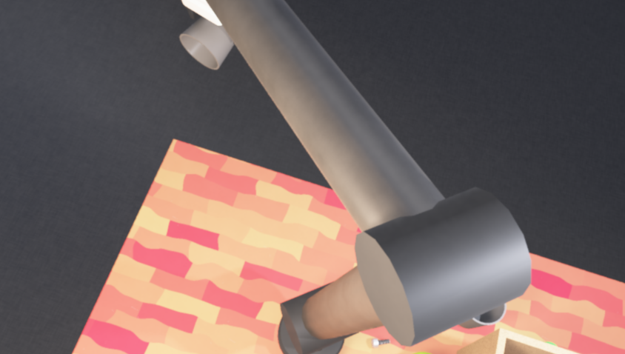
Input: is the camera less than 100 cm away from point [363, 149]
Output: yes
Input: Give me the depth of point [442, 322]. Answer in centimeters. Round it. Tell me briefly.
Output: 45 cm or so.
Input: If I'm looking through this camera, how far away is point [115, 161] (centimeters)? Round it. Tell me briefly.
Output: The depth is 205 cm.
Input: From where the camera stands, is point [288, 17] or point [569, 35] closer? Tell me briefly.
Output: Point [288, 17].
